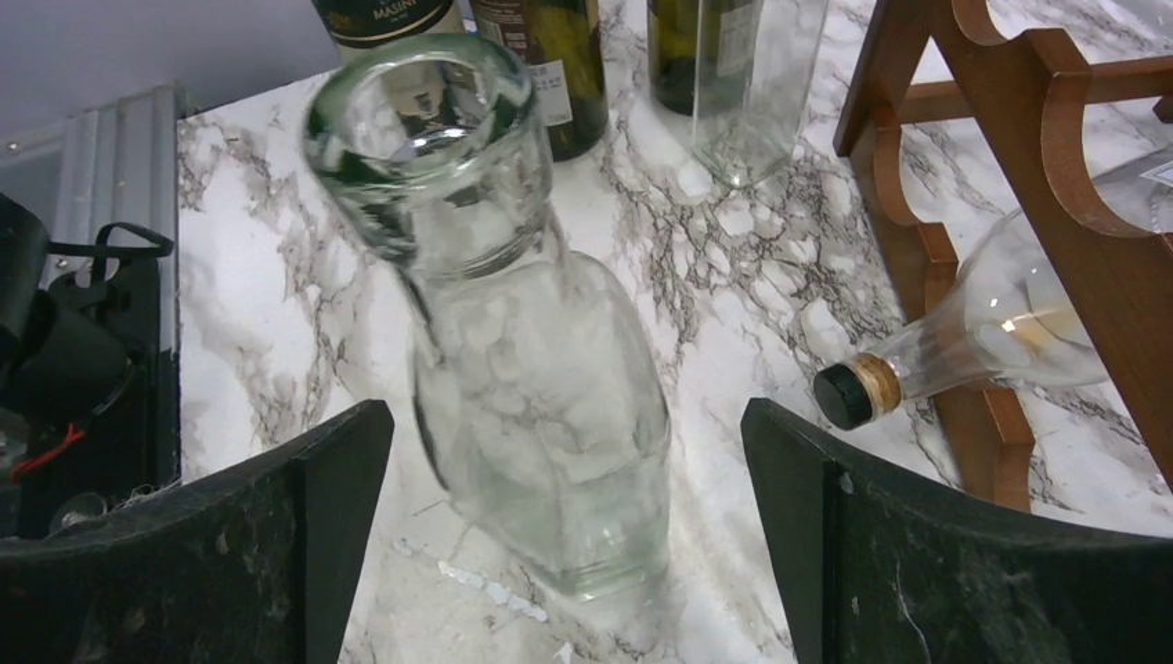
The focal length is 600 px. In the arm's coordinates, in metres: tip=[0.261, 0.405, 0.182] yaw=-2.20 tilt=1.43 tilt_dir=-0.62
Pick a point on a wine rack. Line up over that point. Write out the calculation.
Wine rack: at (1024, 86)
Spot straight below the gripper: (609, 554)
Error right in the picture ≈ 0.165 m
Error up in the picture ≈ 0.129 m
Picture right, in the arm's axes = (cos(yaw), sin(yaw)) = (cos(-2.20), sin(-2.20)) = (-0.589, -0.808)
Picture up, in the arm's axes = (-sin(yaw), cos(yaw)) = (0.808, -0.589)
Move = error right * picture right + error up * picture up = 0.165 * (-0.589, -0.808) + 0.129 * (0.808, -0.589) = (0.007, -0.209) m
Goal = tip + move = (0.261, 0.405) + (0.007, -0.209) = (0.268, 0.196) m
Length of the move = sqrt(0.007^2 + (-0.209)^2) = 0.209 m
Lined up before the move (within 0.02 m)? 0.209 >= 0.02, so no
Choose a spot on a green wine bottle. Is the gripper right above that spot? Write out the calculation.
Green wine bottle: at (722, 61)
Spot straight below the gripper: (609, 554)
Error right in the picture ≈ 0.076 m
Error up in the picture ≈ 0.249 m
Picture right, in the arm's axes = (cos(yaw), sin(yaw)) = (cos(-2.20), sin(-2.20)) = (-0.589, -0.808)
Picture up, in the arm's axes = (-sin(yaw), cos(yaw)) = (0.808, -0.589)
Move = error right * picture right + error up * picture up = 0.076 * (-0.589, -0.808) + 0.249 * (0.808, -0.589) = (0.156, -0.208) m
Goal = tip + move = (0.261, 0.405) + (0.156, -0.208) = (0.417, 0.197) m
Length of the move = sqrt(0.156^2 + (-0.208)^2) = 0.260 m
Lined up (within 0.02 m)? 0.260 >= 0.02, so no
